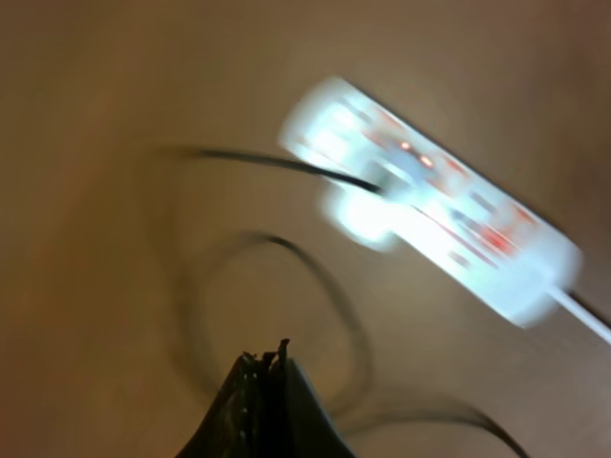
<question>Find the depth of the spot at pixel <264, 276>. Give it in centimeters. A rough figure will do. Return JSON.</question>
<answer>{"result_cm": 39}</answer>
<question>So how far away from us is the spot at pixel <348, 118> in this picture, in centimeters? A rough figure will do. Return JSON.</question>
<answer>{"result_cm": 32}</answer>
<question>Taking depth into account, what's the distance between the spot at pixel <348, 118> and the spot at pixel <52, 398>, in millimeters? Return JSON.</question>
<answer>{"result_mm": 540}</answer>
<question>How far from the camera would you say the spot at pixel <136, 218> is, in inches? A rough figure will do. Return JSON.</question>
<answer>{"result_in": 17}</answer>
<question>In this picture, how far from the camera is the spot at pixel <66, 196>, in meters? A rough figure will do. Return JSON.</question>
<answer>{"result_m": 0.48}</answer>
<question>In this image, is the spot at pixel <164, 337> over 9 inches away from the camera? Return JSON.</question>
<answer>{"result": true}</answer>
